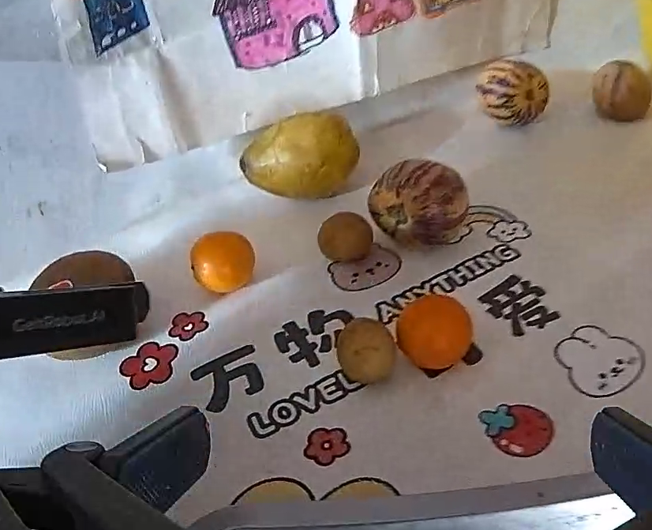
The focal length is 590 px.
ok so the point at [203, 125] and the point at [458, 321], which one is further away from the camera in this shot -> the point at [203, 125]
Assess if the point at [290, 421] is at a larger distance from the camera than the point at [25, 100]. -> no
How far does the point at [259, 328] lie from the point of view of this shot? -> 297 mm
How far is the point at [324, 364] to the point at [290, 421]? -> 34 mm
